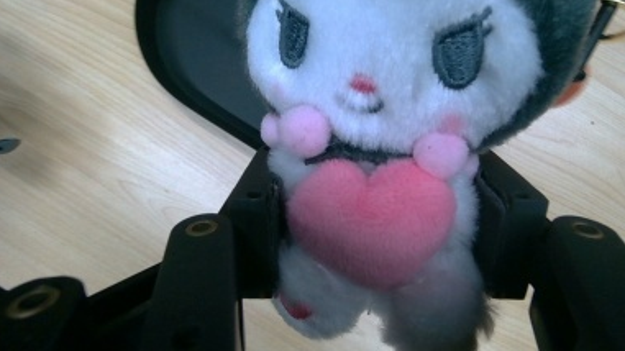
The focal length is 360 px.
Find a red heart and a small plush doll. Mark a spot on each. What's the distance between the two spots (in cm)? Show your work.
Red heart: at (369, 223), depth ≈ 7.2 cm
Small plush doll: at (430, 79), depth ≈ 7.1 cm
Gap across the image ≈ 3.1 cm
Depth gap = 7.2 - 7.1 = 0.1 cm
Straight-line distance = √(gap across the image² + depth gap²) = √(3.1² + 0.1²) = 3.1 cm
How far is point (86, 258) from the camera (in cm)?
31.5
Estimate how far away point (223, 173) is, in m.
0.306
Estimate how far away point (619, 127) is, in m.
0.292
